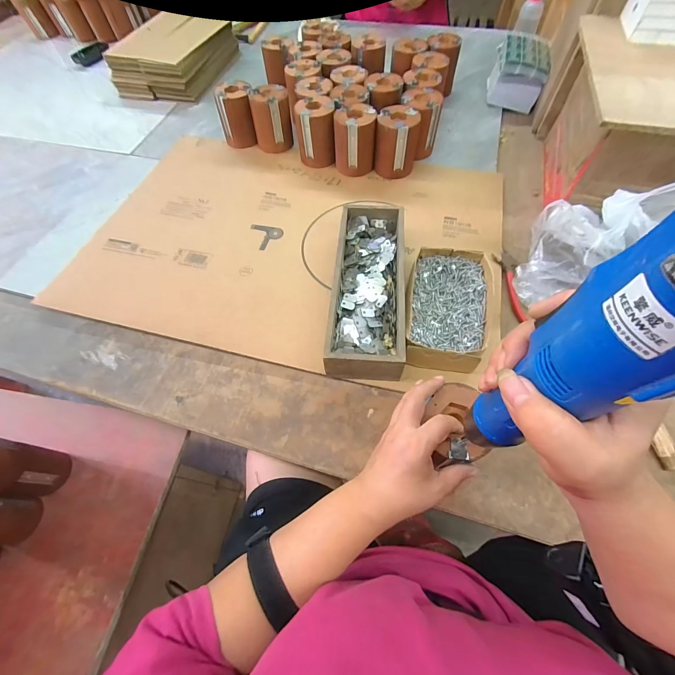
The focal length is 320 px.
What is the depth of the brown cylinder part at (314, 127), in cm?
65.4
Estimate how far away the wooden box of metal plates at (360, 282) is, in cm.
47.9
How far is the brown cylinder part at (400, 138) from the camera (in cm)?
62.0
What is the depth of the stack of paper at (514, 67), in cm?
73.6
